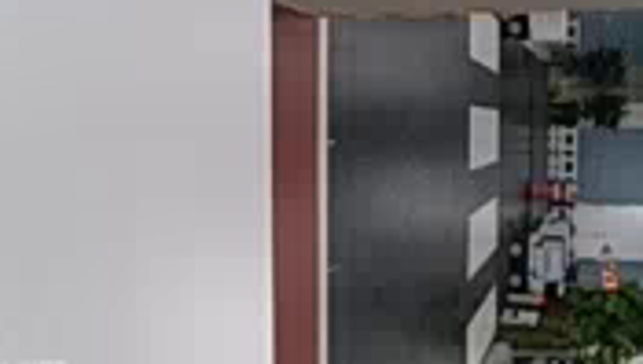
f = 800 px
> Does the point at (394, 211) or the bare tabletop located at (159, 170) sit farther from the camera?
That's the point at (394, 211).
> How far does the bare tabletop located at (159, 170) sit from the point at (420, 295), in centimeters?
Best guess: 456 cm.
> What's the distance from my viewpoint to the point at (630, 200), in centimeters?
Depth: 830 cm.
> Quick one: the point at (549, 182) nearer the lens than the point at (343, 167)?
No.
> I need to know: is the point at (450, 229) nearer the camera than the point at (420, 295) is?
No.
